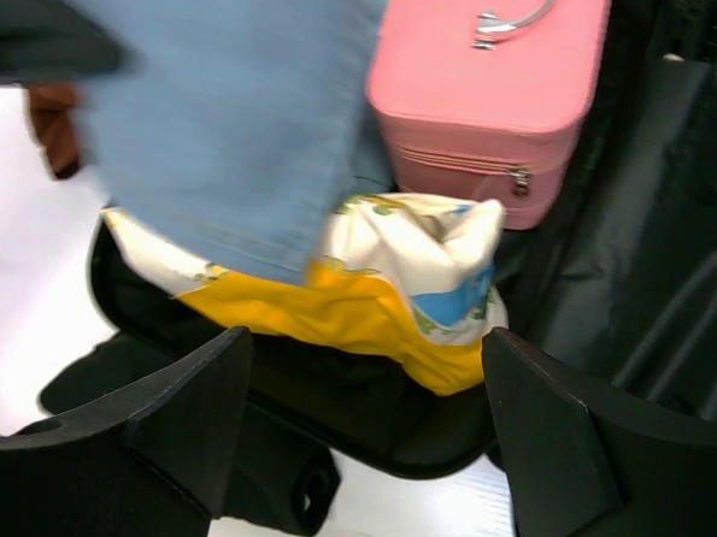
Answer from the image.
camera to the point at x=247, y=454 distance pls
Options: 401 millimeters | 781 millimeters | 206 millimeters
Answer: 401 millimeters
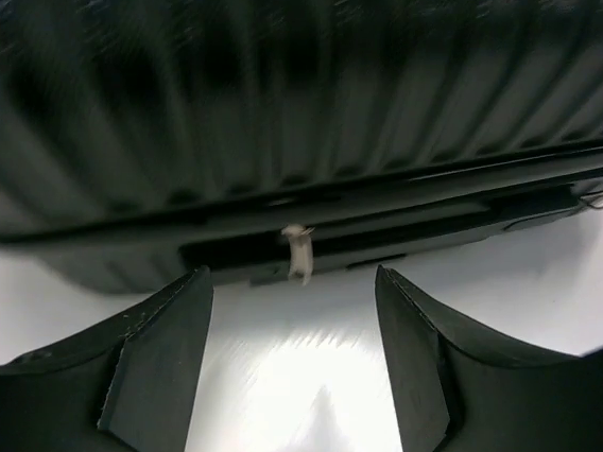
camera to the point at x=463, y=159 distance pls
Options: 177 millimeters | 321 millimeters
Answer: 177 millimeters
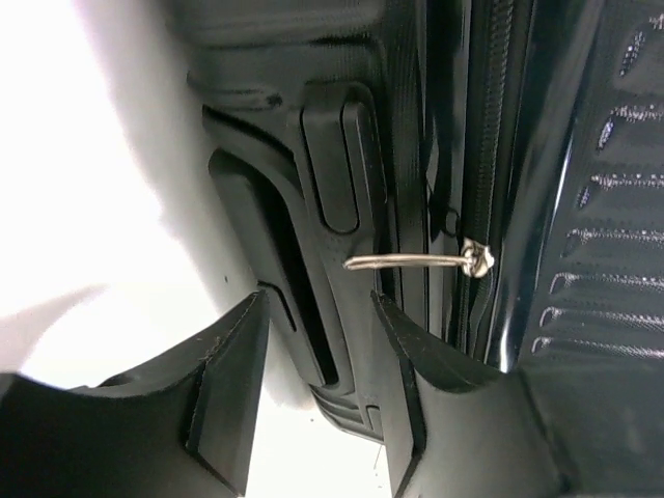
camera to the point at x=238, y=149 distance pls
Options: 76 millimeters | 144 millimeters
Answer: 144 millimeters
